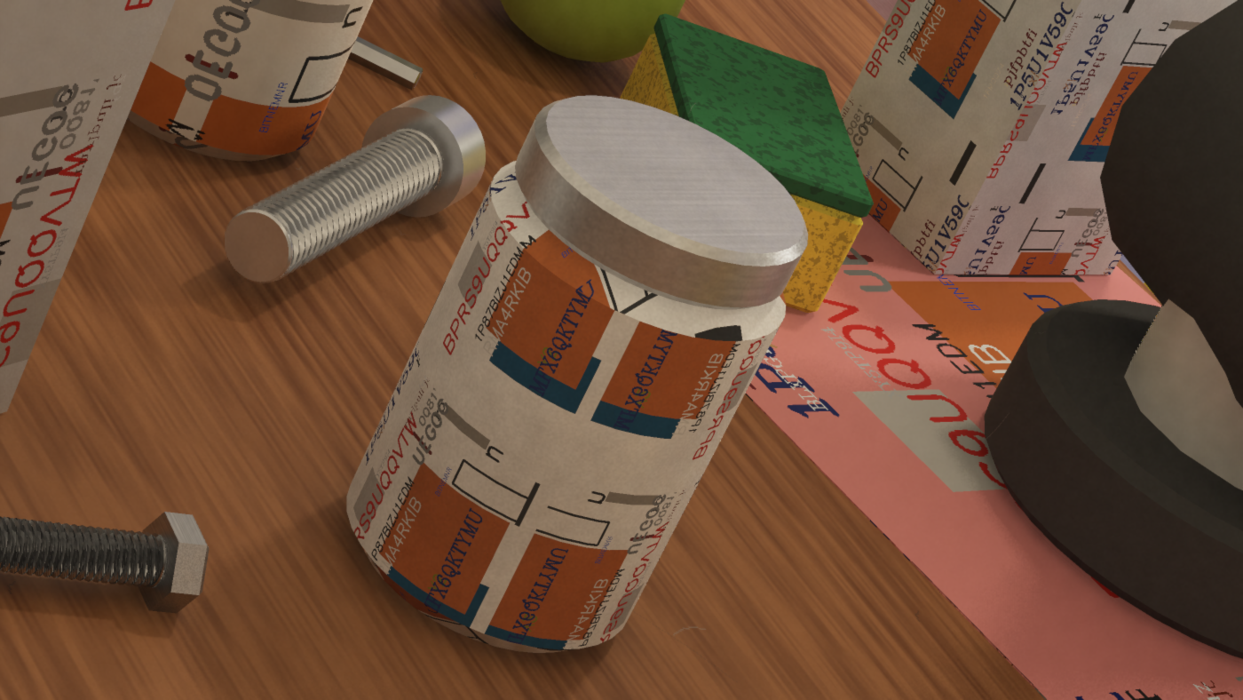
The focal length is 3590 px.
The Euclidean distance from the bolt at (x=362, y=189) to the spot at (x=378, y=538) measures 14.8 cm.
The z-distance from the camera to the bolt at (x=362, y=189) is 93.7 cm.
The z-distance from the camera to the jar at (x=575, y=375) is 78.1 cm.
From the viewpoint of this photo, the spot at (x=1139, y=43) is 109.5 cm away.
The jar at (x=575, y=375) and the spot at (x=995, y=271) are 36.9 cm apart.
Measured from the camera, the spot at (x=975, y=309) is 109.9 cm away.
